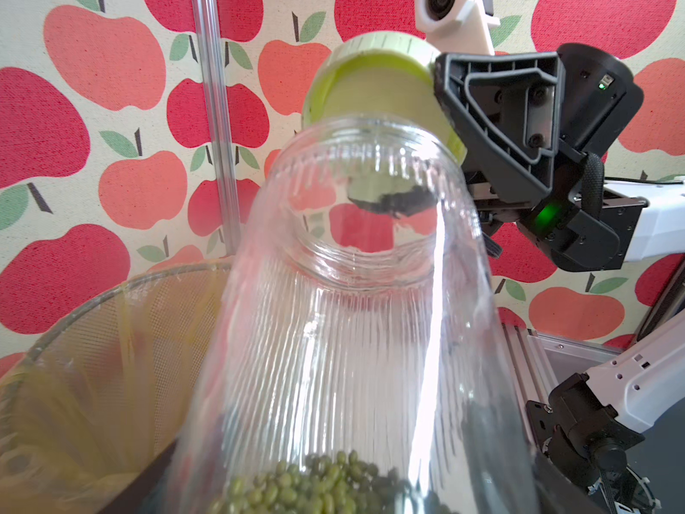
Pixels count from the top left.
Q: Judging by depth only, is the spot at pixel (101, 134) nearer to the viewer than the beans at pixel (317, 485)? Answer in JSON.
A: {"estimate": false}
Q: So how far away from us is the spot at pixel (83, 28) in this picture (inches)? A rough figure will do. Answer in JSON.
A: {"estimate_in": 17}
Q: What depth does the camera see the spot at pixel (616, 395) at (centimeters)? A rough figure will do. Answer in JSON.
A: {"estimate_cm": 34}
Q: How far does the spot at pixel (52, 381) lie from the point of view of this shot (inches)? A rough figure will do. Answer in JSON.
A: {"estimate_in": 9}
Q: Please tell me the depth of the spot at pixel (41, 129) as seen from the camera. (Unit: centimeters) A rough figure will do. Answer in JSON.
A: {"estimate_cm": 40}
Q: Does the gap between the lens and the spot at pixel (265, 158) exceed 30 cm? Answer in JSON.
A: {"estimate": true}
